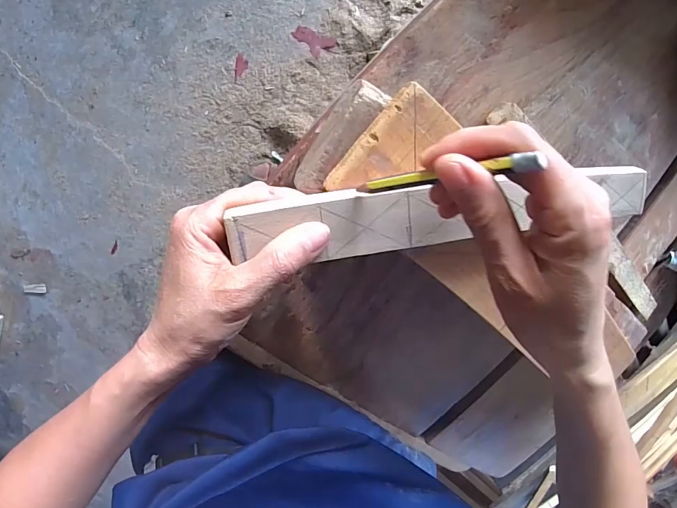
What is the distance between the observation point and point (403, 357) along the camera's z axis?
1.227 ft

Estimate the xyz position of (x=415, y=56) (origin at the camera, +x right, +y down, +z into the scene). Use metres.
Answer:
(0.054, -0.137, 0.276)

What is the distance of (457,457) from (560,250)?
381mm

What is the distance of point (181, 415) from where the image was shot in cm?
31.2

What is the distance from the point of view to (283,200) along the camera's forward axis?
242 millimetres

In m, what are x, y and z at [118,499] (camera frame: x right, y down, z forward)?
(-0.165, 0.183, 0.260)

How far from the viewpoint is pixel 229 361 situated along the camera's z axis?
0.347 meters

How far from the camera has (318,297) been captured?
33.3 centimetres

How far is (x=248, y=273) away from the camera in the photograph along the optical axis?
21.9 cm

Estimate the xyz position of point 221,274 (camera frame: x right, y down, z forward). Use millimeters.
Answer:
(-62, 10, 225)

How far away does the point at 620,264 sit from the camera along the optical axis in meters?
0.359

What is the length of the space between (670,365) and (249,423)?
706mm

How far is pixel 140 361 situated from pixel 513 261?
205mm

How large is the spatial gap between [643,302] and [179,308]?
17.88 inches

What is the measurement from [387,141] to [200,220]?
113 mm

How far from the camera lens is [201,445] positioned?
295 mm

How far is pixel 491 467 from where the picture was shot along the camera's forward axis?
0.472 meters

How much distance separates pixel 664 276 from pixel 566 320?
37.8cm
